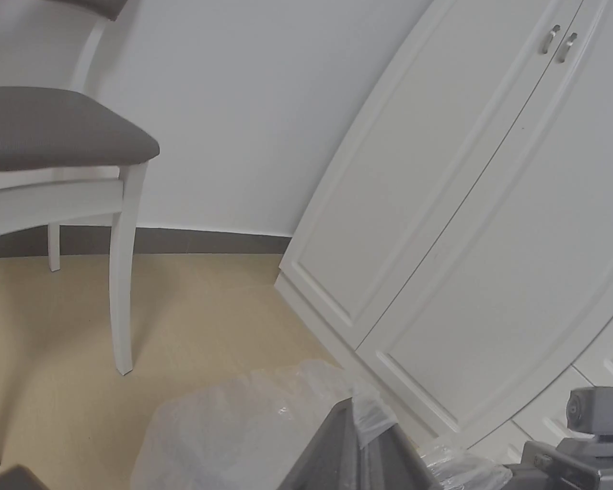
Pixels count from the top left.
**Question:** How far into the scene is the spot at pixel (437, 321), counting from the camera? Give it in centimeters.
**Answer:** 49.1 cm.

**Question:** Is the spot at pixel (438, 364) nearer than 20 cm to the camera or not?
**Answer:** No.

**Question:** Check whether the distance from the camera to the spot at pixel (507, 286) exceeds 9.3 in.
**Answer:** Yes.

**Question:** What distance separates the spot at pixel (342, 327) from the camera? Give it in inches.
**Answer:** 26.7 in.

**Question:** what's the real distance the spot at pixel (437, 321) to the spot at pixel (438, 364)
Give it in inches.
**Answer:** 4.2 in.

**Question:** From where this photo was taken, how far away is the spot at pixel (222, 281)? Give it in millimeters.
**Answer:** 820 mm.

